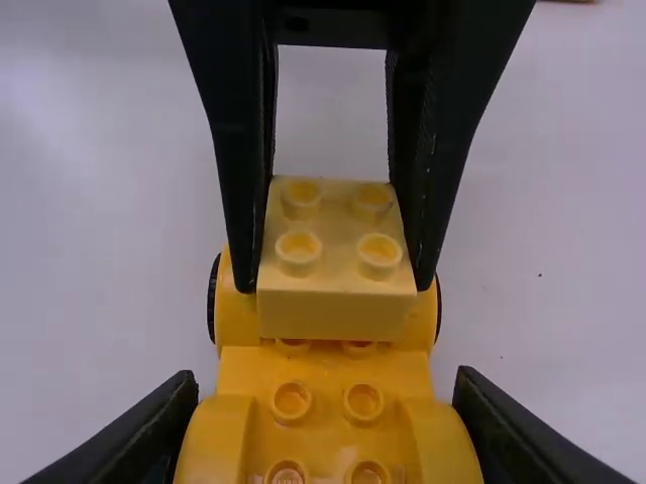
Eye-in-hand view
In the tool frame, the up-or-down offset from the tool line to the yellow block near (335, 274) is three centimetres up.
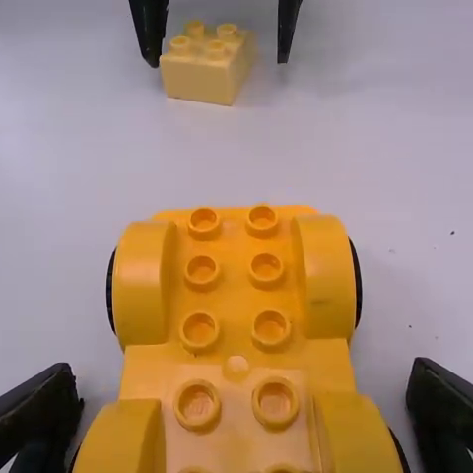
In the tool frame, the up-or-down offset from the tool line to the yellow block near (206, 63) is seven centimetres up.
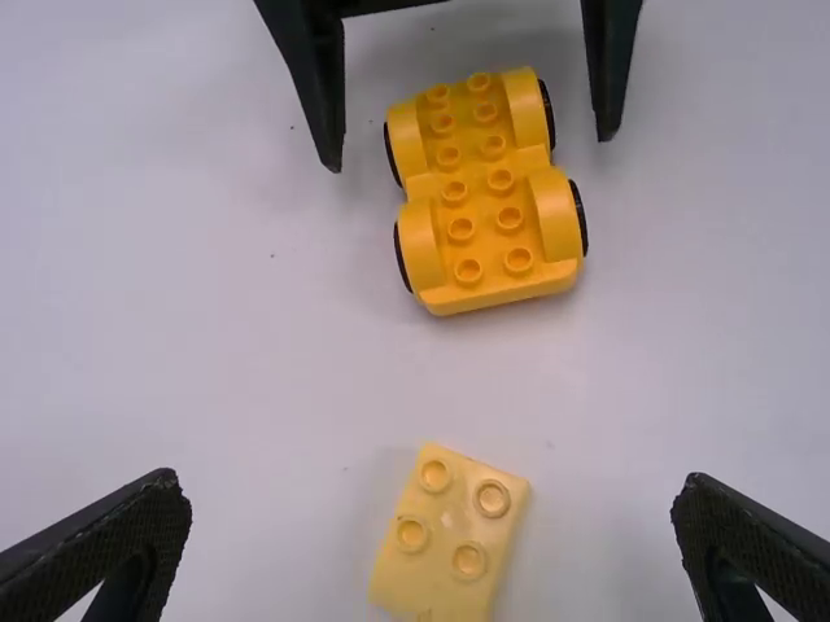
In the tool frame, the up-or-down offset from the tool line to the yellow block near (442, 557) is four centimetres down.
